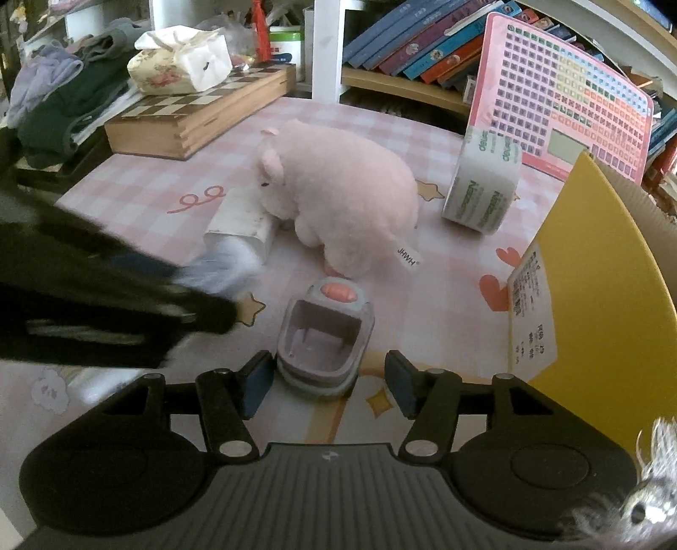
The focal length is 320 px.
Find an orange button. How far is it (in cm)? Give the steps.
Pixel: (339, 292)
Edge pixels: (321, 287), (357, 298)
Span in the image = √((357 − 321)² + (298 − 287)²) = 38 px
True span ≈ 1.7 cm
Depth = focal length × true span / span in the image = 320 × 1.7 / 38 = 14.3 cm
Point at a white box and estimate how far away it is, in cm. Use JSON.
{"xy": [240, 224], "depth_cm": 20.0}
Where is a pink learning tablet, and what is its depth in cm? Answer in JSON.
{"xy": [562, 97], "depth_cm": 29.4}
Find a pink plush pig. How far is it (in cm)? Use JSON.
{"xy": [338, 195], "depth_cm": 16.9}
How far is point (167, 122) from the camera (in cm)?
27.1
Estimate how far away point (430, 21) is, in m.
0.344
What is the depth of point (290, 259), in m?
0.217
